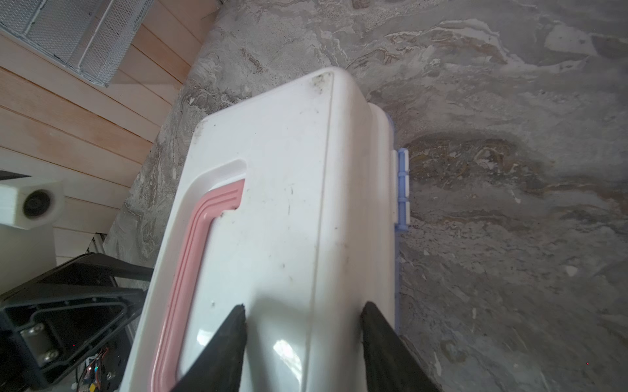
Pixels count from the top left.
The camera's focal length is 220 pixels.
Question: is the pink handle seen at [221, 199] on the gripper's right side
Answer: no

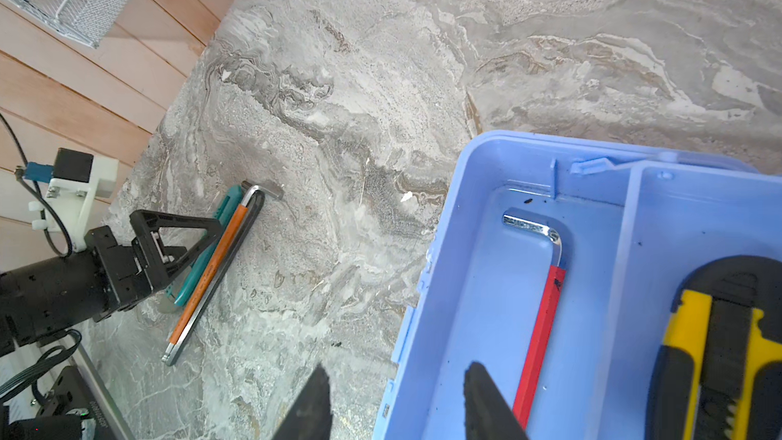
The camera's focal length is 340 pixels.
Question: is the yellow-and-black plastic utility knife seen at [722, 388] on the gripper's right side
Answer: yes

